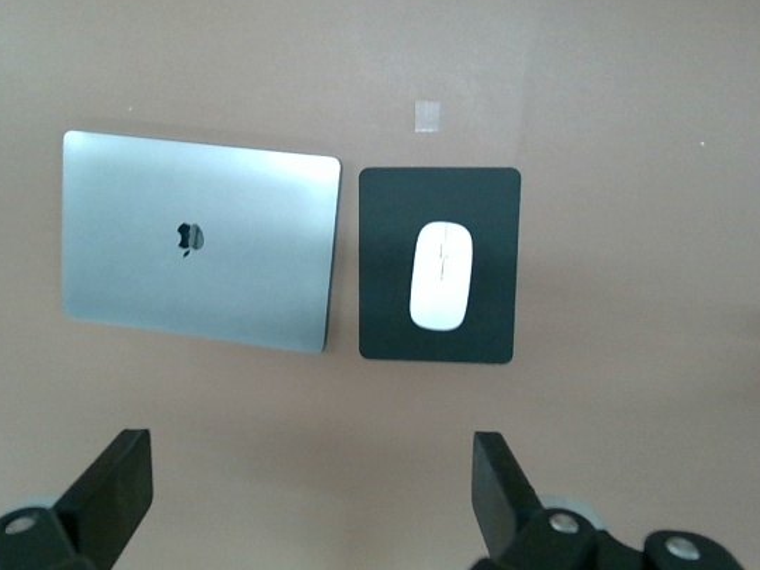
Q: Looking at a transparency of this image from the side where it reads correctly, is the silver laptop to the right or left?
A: Left
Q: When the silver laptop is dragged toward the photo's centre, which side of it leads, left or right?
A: Right
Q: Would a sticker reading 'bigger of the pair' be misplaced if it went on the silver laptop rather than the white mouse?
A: No
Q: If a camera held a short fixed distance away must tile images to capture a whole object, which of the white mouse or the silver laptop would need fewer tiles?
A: The white mouse
